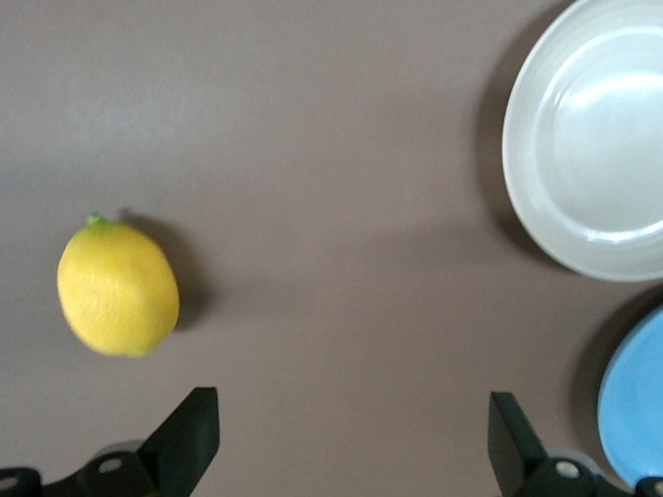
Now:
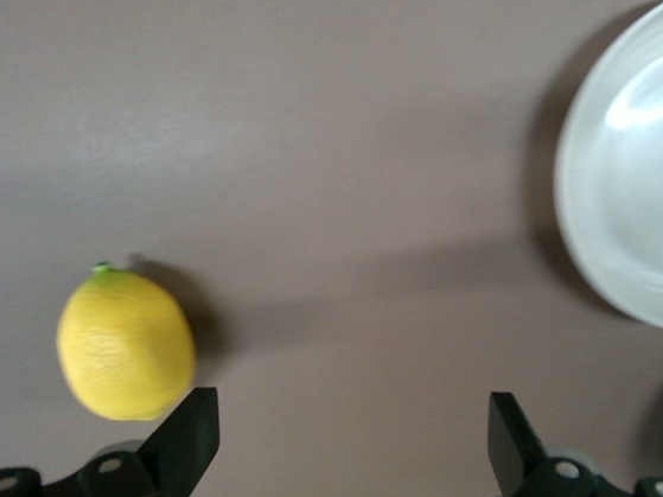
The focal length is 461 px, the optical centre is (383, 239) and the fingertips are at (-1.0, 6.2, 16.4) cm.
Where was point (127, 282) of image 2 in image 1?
[118, 233]
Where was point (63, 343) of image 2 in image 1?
[62, 284]
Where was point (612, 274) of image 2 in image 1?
[556, 236]
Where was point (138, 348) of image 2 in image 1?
[130, 288]
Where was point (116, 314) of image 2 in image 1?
[109, 259]
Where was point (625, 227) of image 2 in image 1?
[565, 196]
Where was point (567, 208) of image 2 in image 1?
[515, 183]
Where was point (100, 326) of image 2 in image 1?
[94, 268]
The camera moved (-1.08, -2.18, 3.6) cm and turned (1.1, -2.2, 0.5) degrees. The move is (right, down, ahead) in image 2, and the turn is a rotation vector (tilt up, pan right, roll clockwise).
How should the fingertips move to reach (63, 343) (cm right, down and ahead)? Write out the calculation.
Match in image 1: (62, 284)
Lens distortion: small
Without the rotation = (62, 284) rotated by (-1.1, 2.2, -0.5) degrees = (87, 294)
Shift in y = 294 - 343 = -49 px
Pixels from centre = 294 - 239 = 55 px
Depth = (focal length * move down - pixels from centre * move ahead) / shift = (461 * (-2.18) - 55 * 3.6) / (-49) = (-1004.98 - 198) / (-49) = -1202.98 / (-49) = 24.6 cm
Right of the camera: about -17.3 cm
Down from the camera: about 5.6 cm
From the fingertips = (right, down, depth) - fingertips = (-17.3, 5.6, 24.6) - (-1.0, 6.2, 16.4) = (-16.3, -0.6, 8.2) cm
Would closing now pinch that exact spot? no
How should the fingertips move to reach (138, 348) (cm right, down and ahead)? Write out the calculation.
Match in image 1: (130, 288)
Lens distortion: small
Without the rotation = (130, 288) rotated by (-1.1, 2.2, -0.5) degrees = (152, 298)
Shift in y = 298 - 348 = -50 px
Pixels from centre = 298 - 239 = 59 px
Depth = (focal length * move down - pixels from centre * move ahead) / shift = (461 * (-2.18) - 59 * 3.6) / (-50) = (-1004.98 - 212.4) / (-50) = -1217.38 / (-50) = 24.3 cm
Right of the camera: about -13.1 cm
Down from the camera: about 5.8 cm
From the fingertips = (right, down, depth) - fingertips = (-13.1, 5.8, 24.3) - (-1.0, 6.2, 16.4) = (-12.1, -0.4, 7.9) cm
Would closing now pinch that exact spot? no
